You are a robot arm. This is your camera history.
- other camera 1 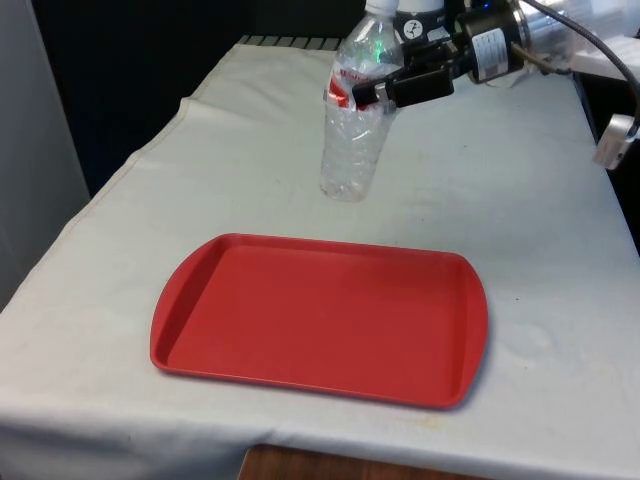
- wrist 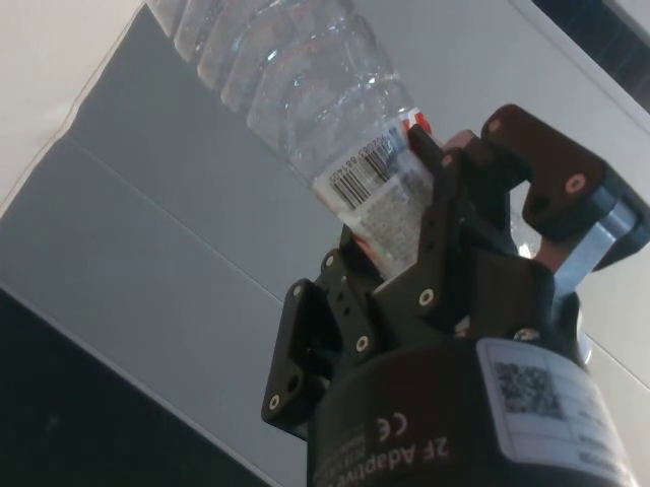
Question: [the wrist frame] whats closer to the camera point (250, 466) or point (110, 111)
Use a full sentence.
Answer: For point (250, 466) versus point (110, 111), closer to the camera is point (110, 111).

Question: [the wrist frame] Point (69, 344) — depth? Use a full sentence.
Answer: Relative to the camera, point (69, 344) sits at a depth of 1.45 m.

